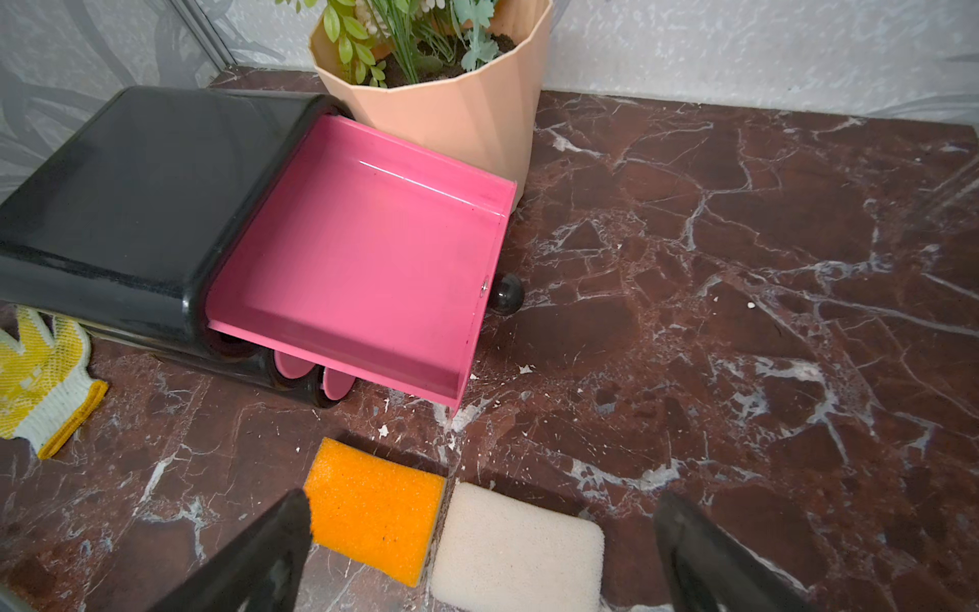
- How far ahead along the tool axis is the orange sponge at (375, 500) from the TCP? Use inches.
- 4.7in
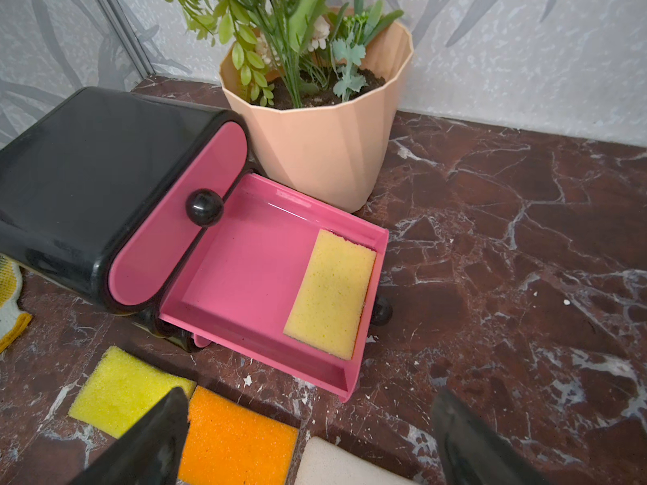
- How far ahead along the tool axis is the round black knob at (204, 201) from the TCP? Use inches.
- 6.0in
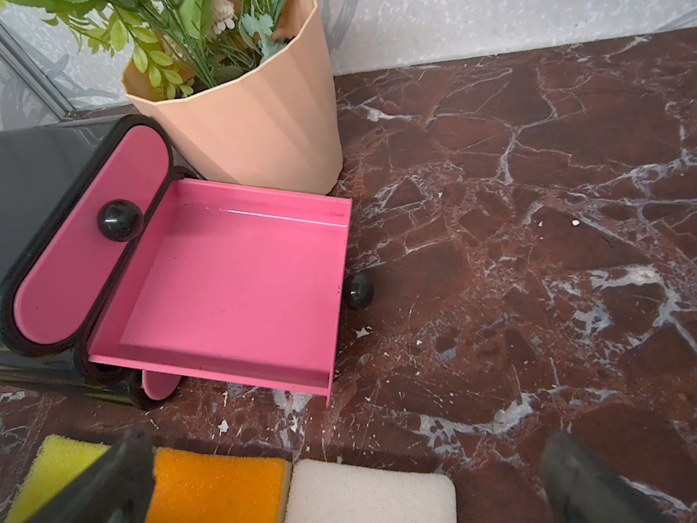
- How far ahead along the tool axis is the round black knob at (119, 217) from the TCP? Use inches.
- 7.6in
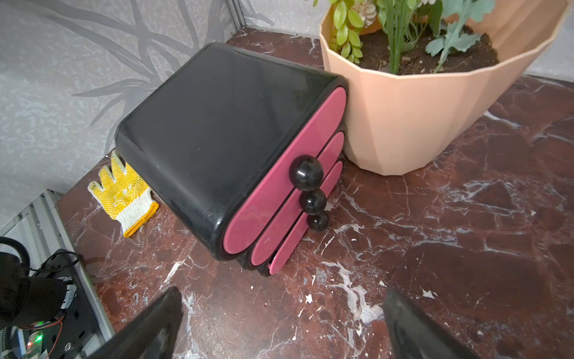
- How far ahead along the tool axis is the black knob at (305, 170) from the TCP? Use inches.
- 3.8in
